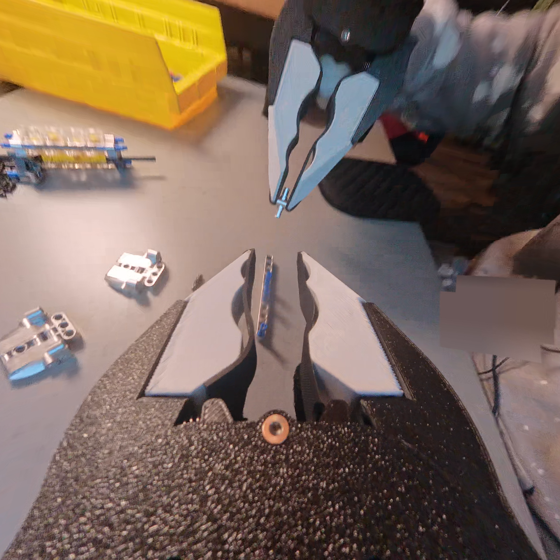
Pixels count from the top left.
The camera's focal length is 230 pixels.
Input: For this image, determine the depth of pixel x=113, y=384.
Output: approximately 6.5 cm
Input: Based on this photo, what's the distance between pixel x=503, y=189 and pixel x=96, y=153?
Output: approximately 205.8 cm
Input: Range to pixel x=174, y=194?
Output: approximately 26.9 cm
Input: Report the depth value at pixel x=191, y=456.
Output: approximately 4.7 cm
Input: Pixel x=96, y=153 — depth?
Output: approximately 24.2 cm
